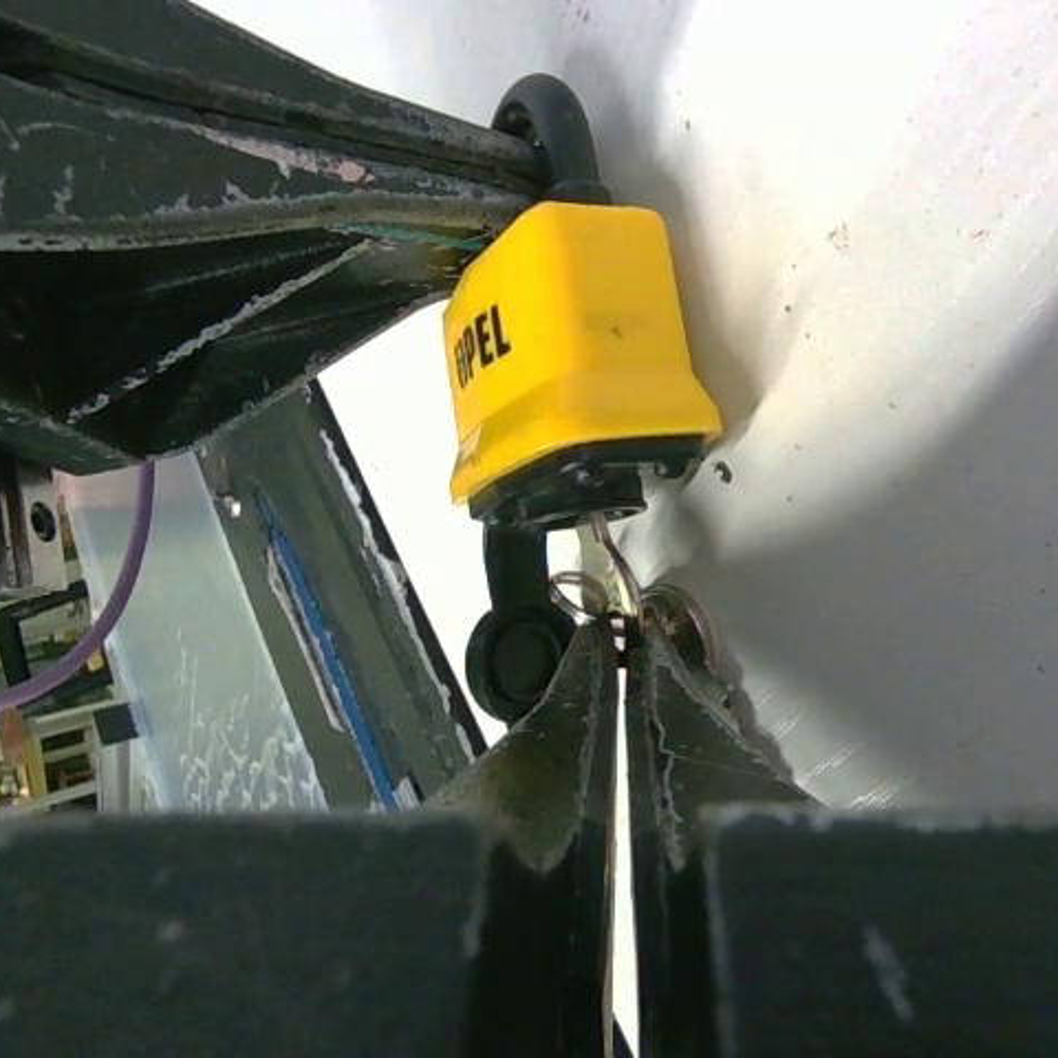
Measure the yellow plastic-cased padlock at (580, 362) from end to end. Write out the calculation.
True size ≈ 4.2 cm
Edge pixels: (574, 204), (587, 515)
Apparent size = √((587 − 574)² + (515 − 204)²) = 311 px
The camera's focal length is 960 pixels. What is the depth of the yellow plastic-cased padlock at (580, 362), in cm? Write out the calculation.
Distance = focal length × true size / apparent size = 960 × 4.2 / 311 = 13.0 cm
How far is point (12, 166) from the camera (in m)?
0.089
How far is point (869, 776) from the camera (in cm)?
12.7
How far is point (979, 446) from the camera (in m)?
0.106
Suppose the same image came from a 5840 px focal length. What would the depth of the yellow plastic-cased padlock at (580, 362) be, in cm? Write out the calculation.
Distance = focal length × true size / apparent size = 5840 × 4.2 / 311 = 78.9 cm
